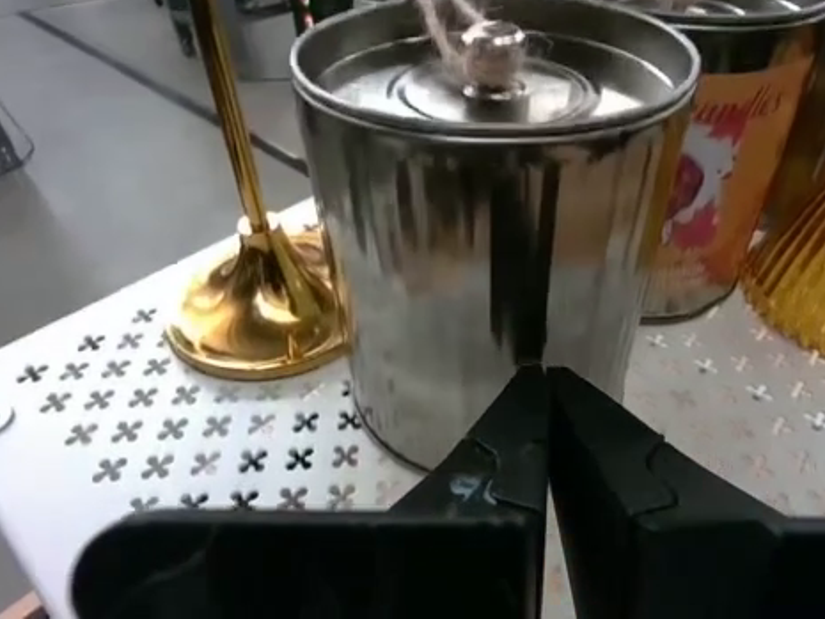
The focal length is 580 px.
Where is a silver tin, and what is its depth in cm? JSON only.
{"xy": [492, 203], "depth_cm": 9.1}
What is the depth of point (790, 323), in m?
0.17
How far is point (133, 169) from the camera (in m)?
2.24
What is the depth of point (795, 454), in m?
0.15
